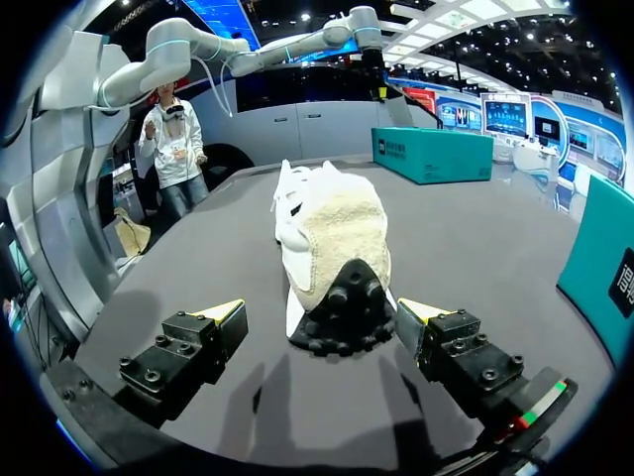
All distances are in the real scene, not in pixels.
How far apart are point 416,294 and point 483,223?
0.718 feet

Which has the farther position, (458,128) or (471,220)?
(458,128)

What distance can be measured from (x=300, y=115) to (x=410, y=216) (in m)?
2.442

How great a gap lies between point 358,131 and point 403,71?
350.9 cm

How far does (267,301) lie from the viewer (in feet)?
0.644

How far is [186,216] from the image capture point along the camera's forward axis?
459 millimetres

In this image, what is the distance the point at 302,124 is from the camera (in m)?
2.360

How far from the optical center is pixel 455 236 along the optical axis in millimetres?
260

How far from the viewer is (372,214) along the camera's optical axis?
0.108 meters

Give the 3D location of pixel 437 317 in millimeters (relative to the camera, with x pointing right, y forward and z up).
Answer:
(48, 71, -37)

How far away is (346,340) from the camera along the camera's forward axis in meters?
0.130

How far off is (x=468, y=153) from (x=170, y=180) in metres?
1.689

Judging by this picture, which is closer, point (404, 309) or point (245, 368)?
point (404, 309)

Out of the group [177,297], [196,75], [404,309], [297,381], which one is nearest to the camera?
[404,309]

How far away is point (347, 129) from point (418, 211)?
2448 millimetres

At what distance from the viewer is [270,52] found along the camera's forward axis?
556 mm

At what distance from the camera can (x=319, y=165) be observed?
83.7 centimetres

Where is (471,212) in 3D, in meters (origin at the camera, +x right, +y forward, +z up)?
(0.279, 0.320, 0.029)

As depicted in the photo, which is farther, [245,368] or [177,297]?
[177,297]

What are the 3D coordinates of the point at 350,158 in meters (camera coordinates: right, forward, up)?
(0.135, 0.948, 0.332)

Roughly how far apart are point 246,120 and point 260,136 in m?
0.285

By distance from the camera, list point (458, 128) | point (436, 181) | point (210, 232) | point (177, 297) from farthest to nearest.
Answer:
1. point (458, 128)
2. point (436, 181)
3. point (210, 232)
4. point (177, 297)

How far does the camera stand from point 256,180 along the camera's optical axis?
695 millimetres
